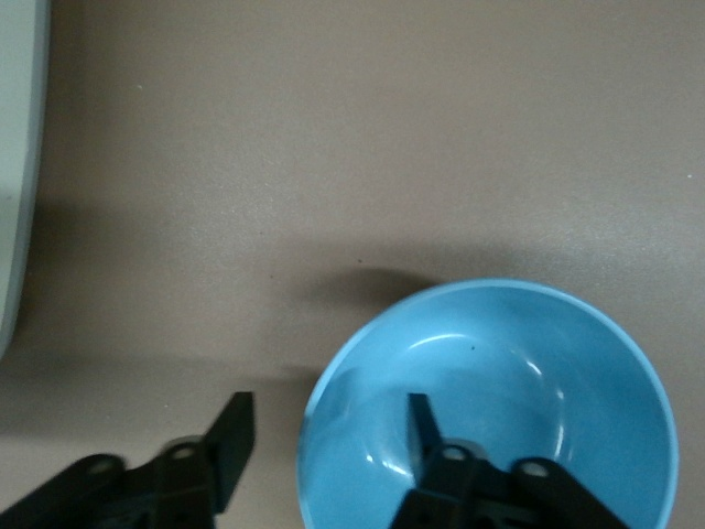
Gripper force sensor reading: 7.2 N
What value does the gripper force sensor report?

The gripper force sensor reports 7.2 N.

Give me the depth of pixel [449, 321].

18.3 cm

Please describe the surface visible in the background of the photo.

A plain, greyish-beige surface

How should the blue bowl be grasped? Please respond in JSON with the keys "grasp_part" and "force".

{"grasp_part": "rim", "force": "gentle"}

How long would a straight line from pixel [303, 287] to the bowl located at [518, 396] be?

11.1 cm

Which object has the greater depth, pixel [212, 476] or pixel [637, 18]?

Pixel [637, 18]

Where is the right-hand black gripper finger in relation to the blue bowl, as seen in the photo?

Over the bowl

